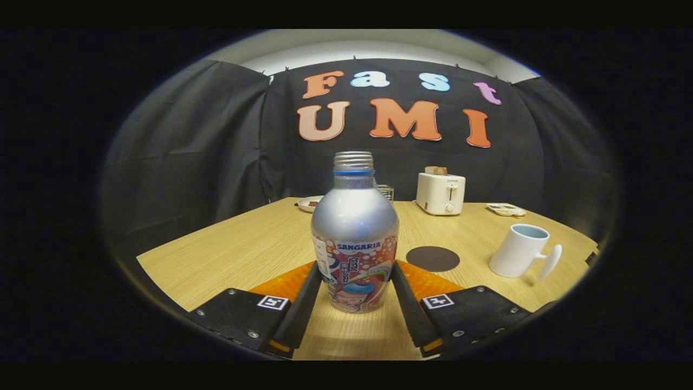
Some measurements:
The white toaster has a depth from the camera of 18 inches.
The width across the silver metal bottle works out to 2 inches.
The estimated distance from the dark round coaster at (436, 259) to the silver metal bottle at (354, 223) is 8 inches.
The estimated depth of the silver metal bottle from the camera is 4 inches.
